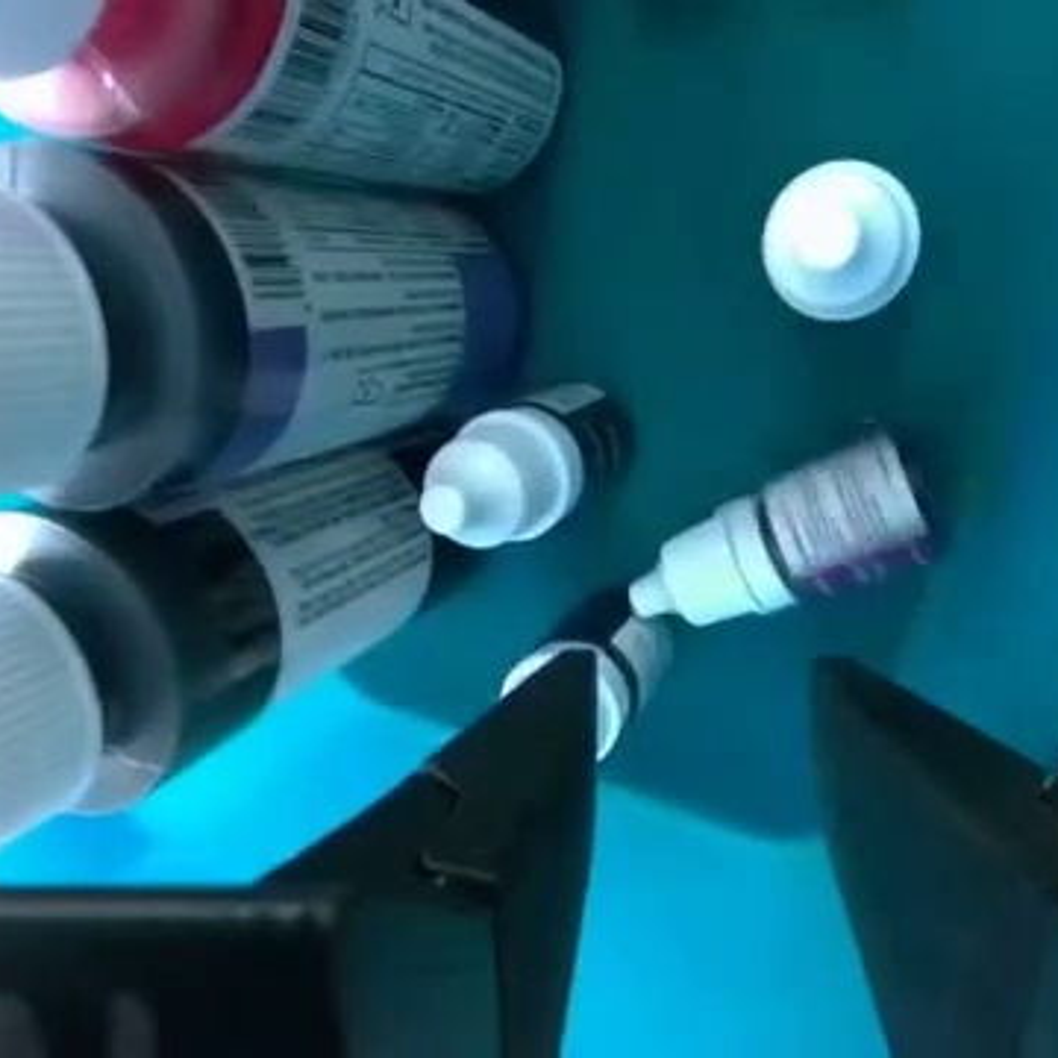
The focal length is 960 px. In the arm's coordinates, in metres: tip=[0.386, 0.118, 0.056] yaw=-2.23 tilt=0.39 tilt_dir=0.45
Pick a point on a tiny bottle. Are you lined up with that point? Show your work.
Tiny bottle: at (783, 542)
Where the gripper would land: (797, 610)
Offset right in the image ≈ 0.000 m
Offset up in the image ≈ 0.013 m
Image right, in the arm's axes = (cos(yaw), sin(yaw)) = (cos(-2.23), sin(-2.23)) = (-0.612, -0.790)
Image up, in the arm's axes = (-sin(yaw), cos(yaw)) = (0.790, -0.612)
Move = offset right × image right + offset up × image up = 0.000 × (-0.612, -0.790) + 0.013 × (0.790, -0.612) = (0.010, -0.008) m
Goal = tip + move = (0.386, 0.118) + (0.010, -0.008) = (0.396, 0.110) m
Length of the move = √(0.010² + (-0.008)²) = 0.013 m
Lined up (within 0.02 m)? 0.013 < 0.02, so yes
